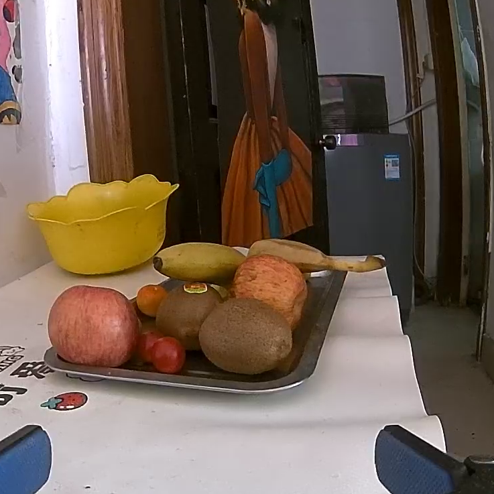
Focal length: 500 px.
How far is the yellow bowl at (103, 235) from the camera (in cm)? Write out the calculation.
True size: about 17.1 cm
Edges: (43, 236), (166, 219)
Size in pixels = sqrt((166 - 43)^2 + (236 - 219)^2) = 124 px
Distance = focal length * true size / size in pixels = 500 * 17.1 / 124 = 69.0 cm
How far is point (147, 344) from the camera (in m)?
0.37
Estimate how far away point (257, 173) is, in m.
1.25
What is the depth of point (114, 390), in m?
0.34
